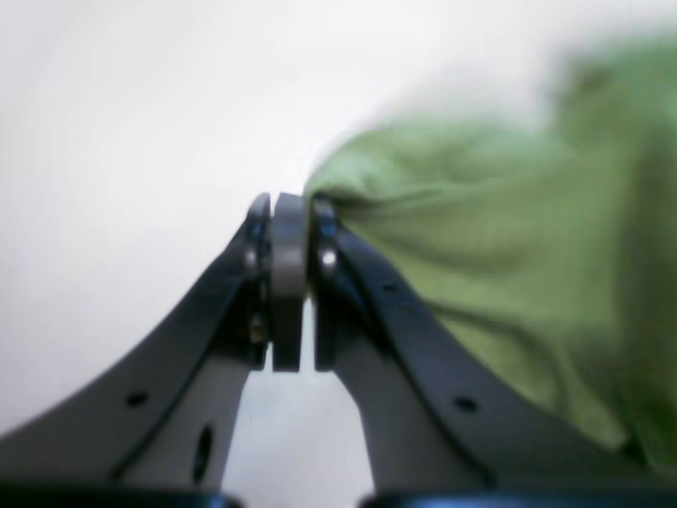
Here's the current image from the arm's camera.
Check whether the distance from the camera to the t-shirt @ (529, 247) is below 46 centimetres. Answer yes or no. yes
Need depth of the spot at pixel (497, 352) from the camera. approximately 17.9 centimetres
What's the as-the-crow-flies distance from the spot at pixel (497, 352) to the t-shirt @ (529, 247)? approximately 4.7 centimetres
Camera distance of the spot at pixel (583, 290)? approximately 18.8 centimetres
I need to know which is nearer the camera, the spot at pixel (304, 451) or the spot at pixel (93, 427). the spot at pixel (93, 427)
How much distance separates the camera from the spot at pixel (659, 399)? approximately 18.1 centimetres
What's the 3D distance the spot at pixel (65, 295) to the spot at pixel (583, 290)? approximately 23.0 centimetres
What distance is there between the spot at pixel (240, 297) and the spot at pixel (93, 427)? approximately 3.9 centimetres
